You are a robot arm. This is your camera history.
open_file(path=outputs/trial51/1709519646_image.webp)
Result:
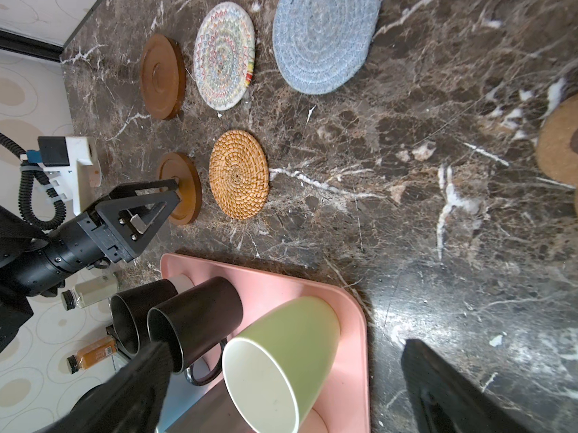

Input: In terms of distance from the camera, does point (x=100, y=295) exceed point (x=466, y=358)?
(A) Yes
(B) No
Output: (A) Yes
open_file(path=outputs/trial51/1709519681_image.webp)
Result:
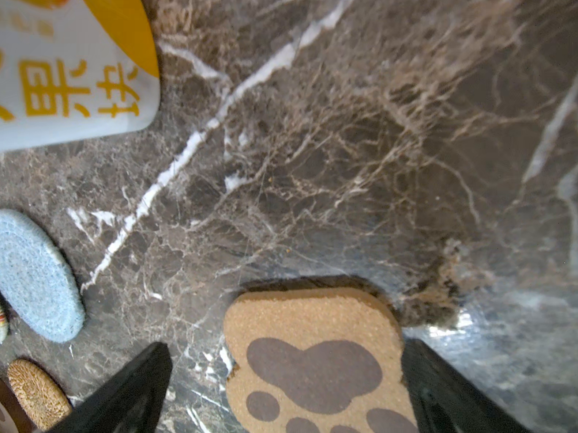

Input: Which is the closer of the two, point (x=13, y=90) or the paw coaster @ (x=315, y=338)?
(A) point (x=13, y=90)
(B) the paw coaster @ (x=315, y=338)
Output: (A) point (x=13, y=90)
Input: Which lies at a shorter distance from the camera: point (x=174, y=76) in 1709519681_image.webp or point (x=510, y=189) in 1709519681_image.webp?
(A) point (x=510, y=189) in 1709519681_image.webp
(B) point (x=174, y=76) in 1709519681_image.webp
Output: (A) point (x=510, y=189) in 1709519681_image.webp
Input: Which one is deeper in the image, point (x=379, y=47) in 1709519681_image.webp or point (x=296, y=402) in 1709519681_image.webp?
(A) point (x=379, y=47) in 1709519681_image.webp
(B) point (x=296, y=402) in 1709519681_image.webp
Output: (B) point (x=296, y=402) in 1709519681_image.webp
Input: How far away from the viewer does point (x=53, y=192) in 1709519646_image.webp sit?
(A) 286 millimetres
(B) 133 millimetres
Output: (A) 286 millimetres
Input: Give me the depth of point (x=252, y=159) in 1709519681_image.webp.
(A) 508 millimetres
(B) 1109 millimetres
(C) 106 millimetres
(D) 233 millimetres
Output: (C) 106 millimetres
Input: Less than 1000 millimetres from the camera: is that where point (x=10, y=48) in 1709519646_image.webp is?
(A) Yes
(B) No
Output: (A) Yes
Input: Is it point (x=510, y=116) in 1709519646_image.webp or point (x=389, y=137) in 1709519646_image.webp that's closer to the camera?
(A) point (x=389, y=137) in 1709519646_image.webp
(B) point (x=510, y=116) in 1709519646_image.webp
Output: (B) point (x=510, y=116) in 1709519646_image.webp
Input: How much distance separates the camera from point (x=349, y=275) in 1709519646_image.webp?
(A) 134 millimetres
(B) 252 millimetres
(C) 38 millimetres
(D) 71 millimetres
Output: (B) 252 millimetres
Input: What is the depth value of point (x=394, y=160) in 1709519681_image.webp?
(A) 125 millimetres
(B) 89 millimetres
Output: (B) 89 millimetres
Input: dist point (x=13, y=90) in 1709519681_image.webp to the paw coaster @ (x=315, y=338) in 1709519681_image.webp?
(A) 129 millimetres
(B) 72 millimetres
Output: (A) 129 millimetres
